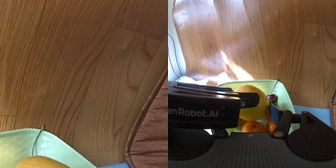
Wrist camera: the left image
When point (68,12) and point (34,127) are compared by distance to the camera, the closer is point (68,12).
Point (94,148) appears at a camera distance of 34.1 centimetres.
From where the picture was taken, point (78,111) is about 31.3 centimetres away.
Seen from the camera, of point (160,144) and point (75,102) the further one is point (160,144).
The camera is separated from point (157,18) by 27.4 centimetres.
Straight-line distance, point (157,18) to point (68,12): 12.2 centimetres.
